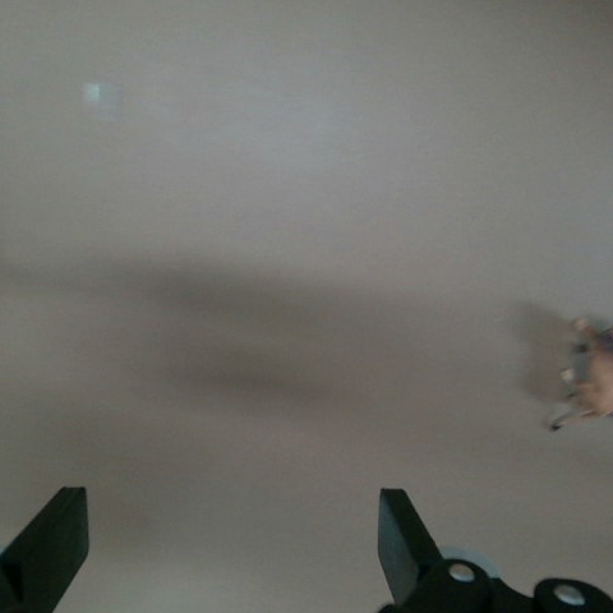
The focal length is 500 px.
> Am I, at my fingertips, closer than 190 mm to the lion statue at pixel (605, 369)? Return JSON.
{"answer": false}
